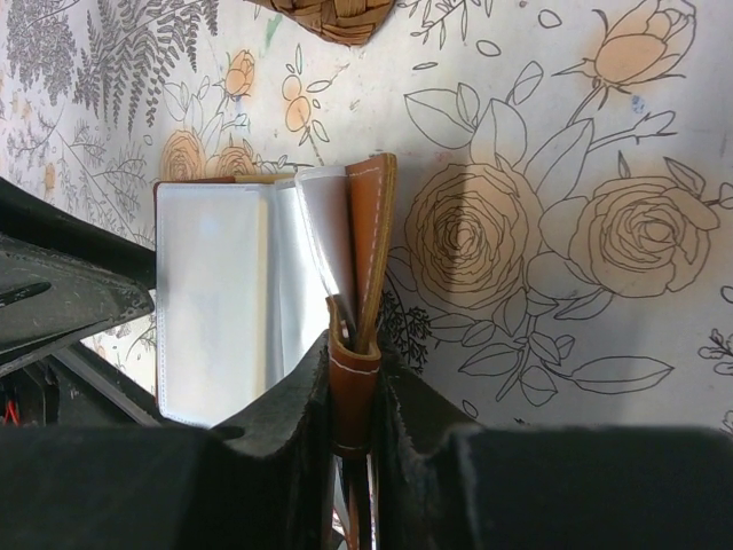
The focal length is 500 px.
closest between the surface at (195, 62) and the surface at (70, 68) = surface at (195, 62)
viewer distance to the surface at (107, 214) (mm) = 276
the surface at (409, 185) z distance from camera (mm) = 142
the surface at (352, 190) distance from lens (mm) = 135
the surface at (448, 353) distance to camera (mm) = 137
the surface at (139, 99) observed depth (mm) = 244
